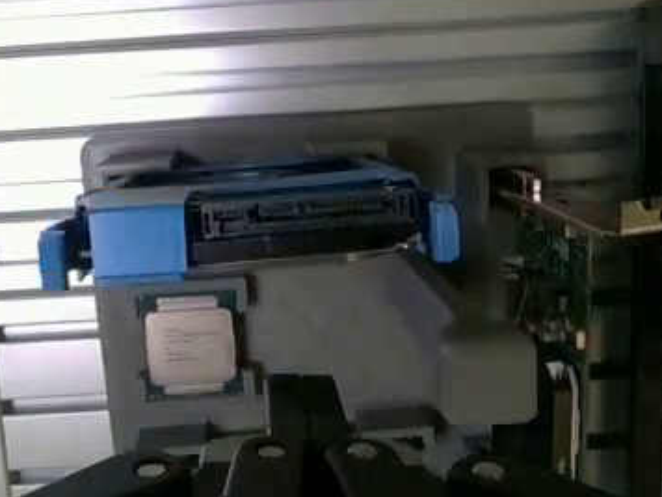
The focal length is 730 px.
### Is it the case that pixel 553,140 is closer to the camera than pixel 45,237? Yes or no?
no

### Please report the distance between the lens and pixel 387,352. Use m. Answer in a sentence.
I'd estimate 0.379m.

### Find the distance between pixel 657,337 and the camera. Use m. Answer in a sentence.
The camera is 0.388m from pixel 657,337.

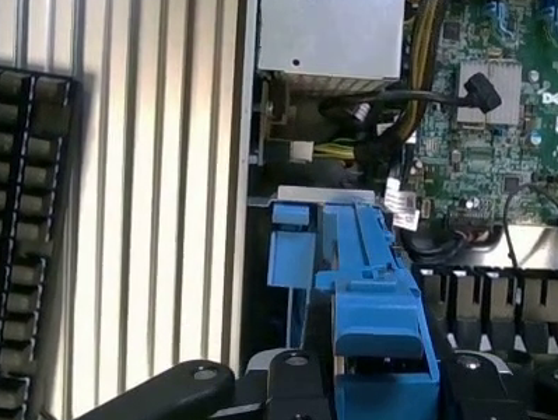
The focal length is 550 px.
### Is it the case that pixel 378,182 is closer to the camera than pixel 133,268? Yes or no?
yes

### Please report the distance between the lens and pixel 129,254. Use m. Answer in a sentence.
I'd estimate 0.424m.

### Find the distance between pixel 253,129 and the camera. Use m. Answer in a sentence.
The camera is 0.263m from pixel 253,129.

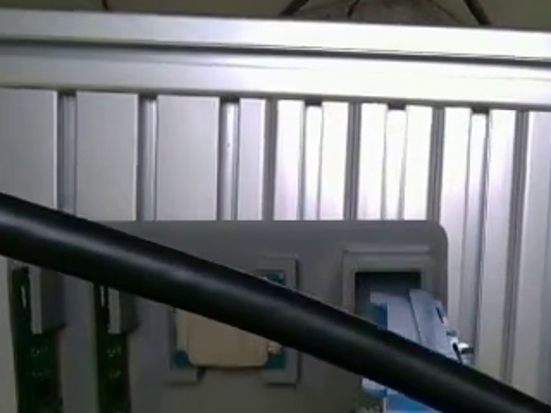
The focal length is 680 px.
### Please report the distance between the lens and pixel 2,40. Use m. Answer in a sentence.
I'd estimate 0.355m.

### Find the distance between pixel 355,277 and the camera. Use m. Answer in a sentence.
The camera is 0.300m from pixel 355,277.

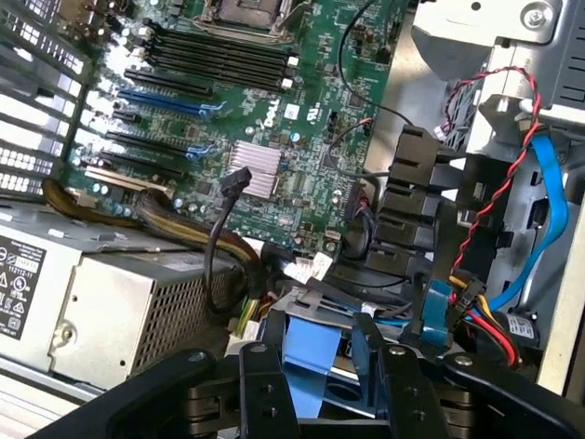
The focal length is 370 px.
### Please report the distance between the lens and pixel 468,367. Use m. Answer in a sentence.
I'd estimate 0.100m.

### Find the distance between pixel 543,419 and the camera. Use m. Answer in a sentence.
The camera is 0.079m from pixel 543,419.

